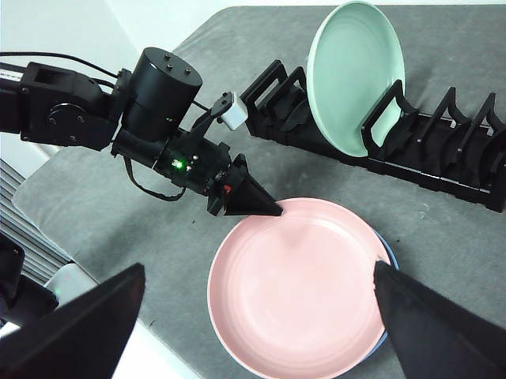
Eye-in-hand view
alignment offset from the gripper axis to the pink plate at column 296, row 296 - 1.7 in to the right, then 7.8 in down
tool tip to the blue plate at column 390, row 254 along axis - 9.5 in
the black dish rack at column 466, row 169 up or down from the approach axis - down
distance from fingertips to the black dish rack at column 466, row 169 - 16.1 in
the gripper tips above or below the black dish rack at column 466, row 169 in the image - below
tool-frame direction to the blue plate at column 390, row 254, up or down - down
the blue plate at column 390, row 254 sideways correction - 5.8 in to the right
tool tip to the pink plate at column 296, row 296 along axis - 9.5 in
